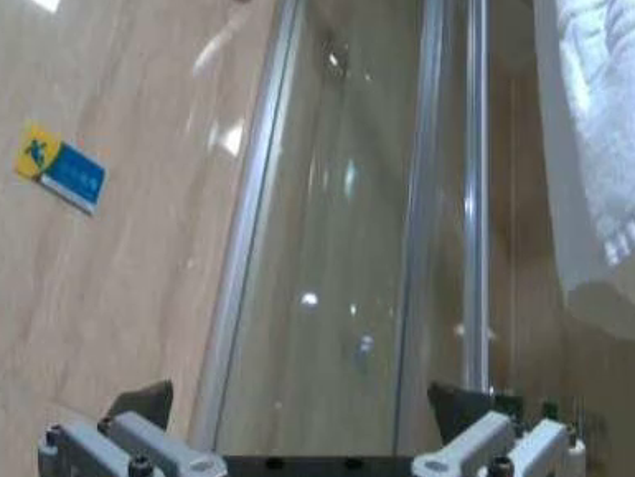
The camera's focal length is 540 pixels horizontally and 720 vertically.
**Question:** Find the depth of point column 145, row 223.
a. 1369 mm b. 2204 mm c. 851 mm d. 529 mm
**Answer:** c.

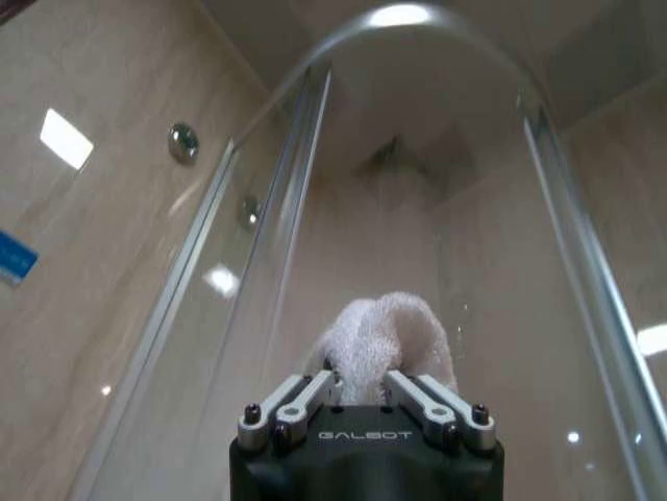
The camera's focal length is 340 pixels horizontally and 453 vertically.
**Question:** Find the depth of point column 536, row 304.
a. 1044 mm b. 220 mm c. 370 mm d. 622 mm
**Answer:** a.

